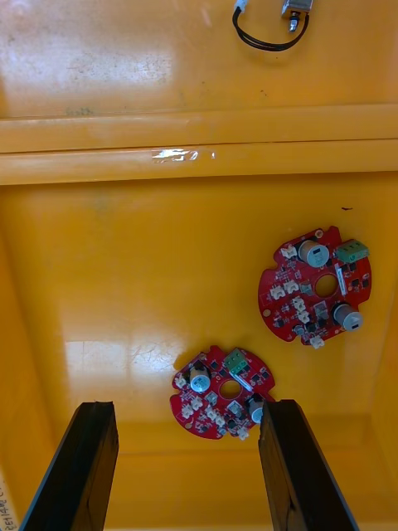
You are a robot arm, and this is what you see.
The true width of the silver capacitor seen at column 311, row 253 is 20 millimeters.
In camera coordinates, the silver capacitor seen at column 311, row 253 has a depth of 218 millimeters.
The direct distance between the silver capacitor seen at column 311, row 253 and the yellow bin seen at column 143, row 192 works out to 123 millimeters.
